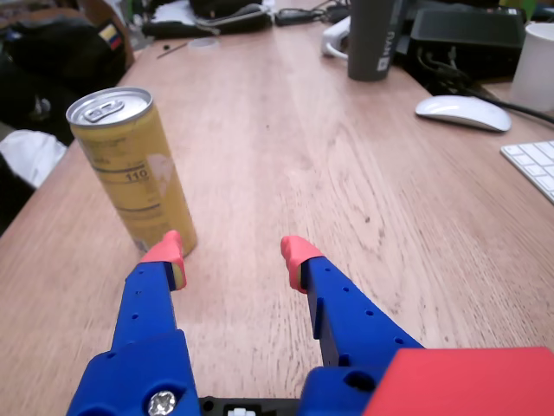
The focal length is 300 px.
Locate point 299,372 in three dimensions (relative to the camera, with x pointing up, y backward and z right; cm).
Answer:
(-8.9, -18.5, 2.9)

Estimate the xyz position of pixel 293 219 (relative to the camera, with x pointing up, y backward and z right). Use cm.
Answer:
(0.7, -28.1, 3.8)

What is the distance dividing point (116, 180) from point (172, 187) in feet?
0.12

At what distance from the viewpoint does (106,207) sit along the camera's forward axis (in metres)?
0.31

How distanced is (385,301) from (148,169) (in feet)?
0.61

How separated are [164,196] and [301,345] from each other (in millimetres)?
140

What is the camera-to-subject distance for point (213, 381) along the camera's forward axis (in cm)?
18.7

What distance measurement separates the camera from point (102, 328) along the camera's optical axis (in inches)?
8.59

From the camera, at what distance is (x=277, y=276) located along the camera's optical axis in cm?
23.8

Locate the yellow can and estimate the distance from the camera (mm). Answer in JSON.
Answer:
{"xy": [135, 167], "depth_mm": 191}

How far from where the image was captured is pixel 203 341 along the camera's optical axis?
206mm

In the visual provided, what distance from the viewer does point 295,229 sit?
27.2cm

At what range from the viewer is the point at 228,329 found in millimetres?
210

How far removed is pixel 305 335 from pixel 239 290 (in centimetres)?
6.0

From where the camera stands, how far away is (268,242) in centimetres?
26.4

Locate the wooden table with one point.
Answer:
(346, 217)
